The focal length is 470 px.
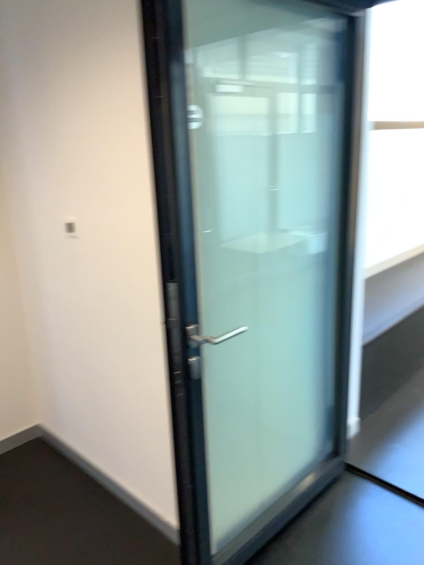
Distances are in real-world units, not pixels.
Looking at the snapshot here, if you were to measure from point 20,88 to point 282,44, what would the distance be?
1.14 meters

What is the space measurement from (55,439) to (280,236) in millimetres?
1781

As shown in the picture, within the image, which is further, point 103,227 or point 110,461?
point 110,461

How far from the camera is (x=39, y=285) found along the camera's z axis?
2352mm

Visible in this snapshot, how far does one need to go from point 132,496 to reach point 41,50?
1.91 m

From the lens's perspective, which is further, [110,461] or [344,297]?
[110,461]

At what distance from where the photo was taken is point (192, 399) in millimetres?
1406

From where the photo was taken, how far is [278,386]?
6.45 ft

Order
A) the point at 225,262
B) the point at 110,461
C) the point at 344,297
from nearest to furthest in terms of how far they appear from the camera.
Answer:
the point at 225,262, the point at 344,297, the point at 110,461

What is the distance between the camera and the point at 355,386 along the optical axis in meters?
2.51

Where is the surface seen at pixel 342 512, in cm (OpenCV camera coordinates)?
(57, 102, 203)

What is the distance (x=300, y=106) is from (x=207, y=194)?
1.90ft

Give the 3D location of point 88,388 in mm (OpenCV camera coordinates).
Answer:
(-581, 531, 2230)

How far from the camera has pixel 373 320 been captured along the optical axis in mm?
2748

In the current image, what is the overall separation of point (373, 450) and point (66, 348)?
5.26 feet

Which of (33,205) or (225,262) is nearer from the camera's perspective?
(225,262)

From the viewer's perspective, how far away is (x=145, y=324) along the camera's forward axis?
5.78 ft

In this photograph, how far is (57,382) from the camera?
2471 mm

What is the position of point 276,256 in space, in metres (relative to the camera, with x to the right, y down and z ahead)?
(0.25, -0.08, 1.80)

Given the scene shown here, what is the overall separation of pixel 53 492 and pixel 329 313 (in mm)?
1574

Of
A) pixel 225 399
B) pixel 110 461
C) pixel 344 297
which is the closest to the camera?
pixel 225 399

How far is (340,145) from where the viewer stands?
193 cm

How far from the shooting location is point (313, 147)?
1856mm
